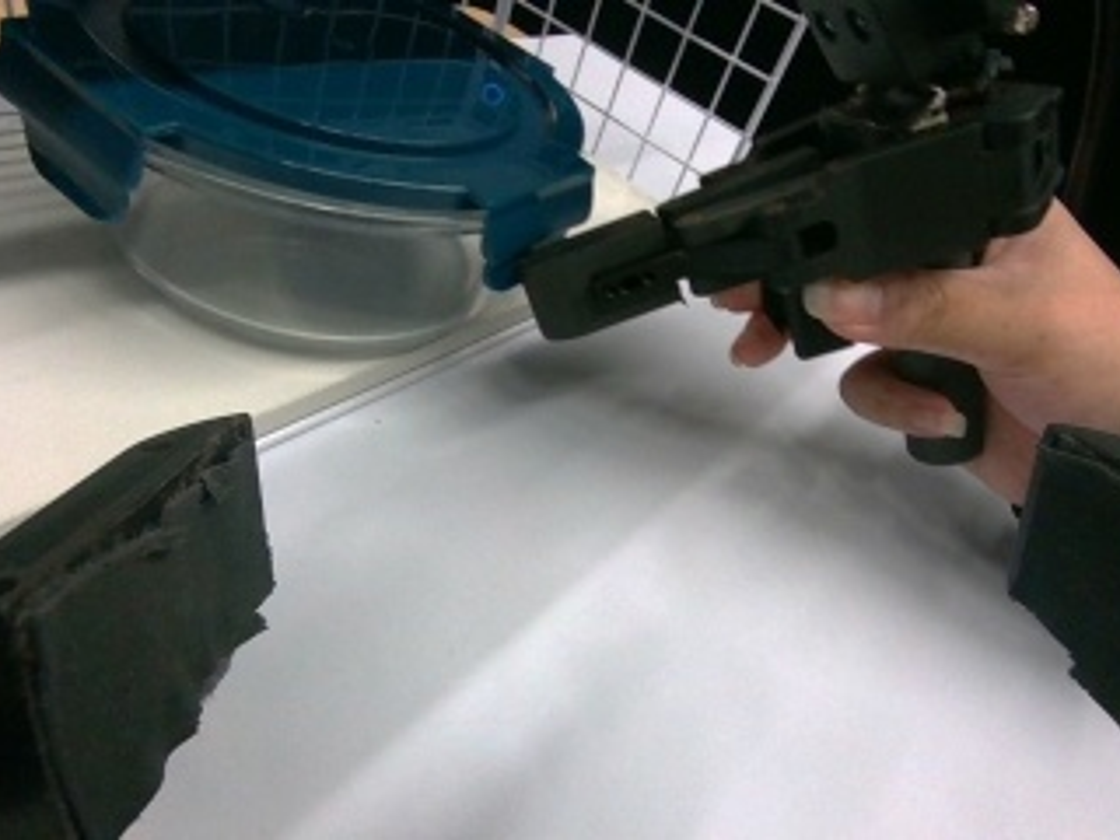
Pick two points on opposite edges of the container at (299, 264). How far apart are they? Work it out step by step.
Actual size ≈ 14.8 cm
Opposite edges: (43, 175), (596, 175)
Size in pixels = 596 - 43 = 553 px
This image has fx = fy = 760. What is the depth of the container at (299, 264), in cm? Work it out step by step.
Distance from the camera = focal length · actual size / size in pixels = 760 · 14.8 / 553 = 20.3 cm
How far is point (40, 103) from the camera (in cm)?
18.1
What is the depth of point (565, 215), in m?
0.220
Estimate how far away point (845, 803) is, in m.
0.193
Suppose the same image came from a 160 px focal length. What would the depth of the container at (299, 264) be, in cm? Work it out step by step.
Distance from the camera = focal length · actual size / size in pixels = 160 · 14.8 / 553 = 4.3 cm
